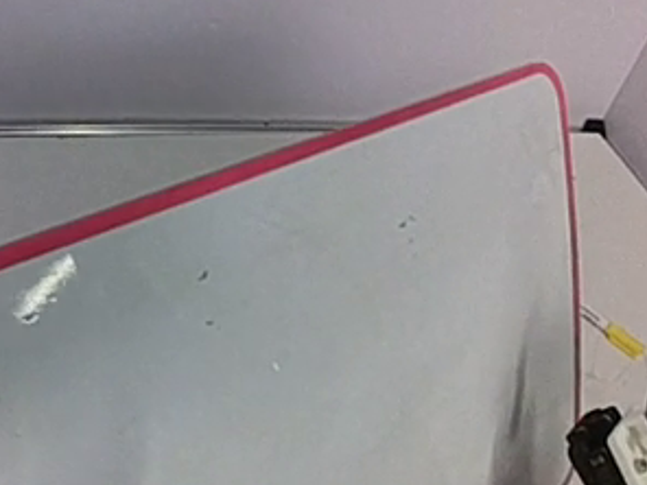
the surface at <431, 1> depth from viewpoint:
69 cm
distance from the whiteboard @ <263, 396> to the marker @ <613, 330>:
46 cm
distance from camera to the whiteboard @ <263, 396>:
26 cm
